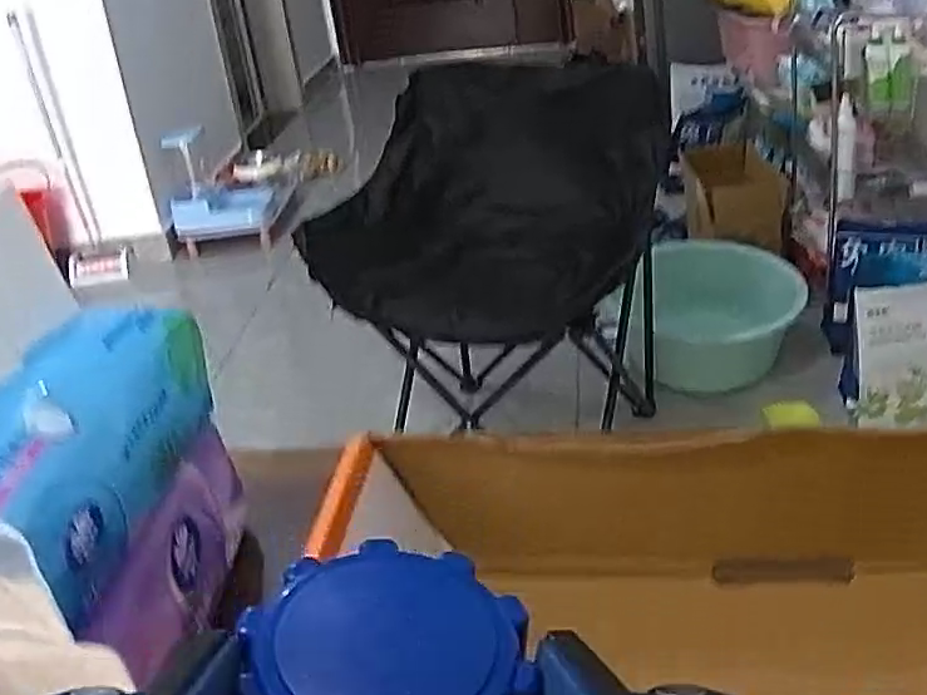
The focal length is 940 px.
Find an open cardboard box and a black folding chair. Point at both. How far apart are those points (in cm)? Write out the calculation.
Open cardboard box: pixel (772, 514), depth ≈ 34.3 cm
Black folding chair: pixel (498, 212), depth ≈ 156.2 cm
Difference in the image plane ≈ 39.4 cm
Depth difference = 156.2 − 34.3 = 121.9 cm
Straight-line distance = √(difference in the image plane² + depth difference²) = √(39.4² + 121.9²) = 128.1 cm
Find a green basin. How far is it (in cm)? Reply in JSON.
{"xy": [723, 314], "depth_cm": 181.0}
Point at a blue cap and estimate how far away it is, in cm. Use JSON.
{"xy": [385, 680], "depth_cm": 14.1}
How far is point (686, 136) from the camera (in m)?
2.434
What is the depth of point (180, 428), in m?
0.363
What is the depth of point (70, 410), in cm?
30.9
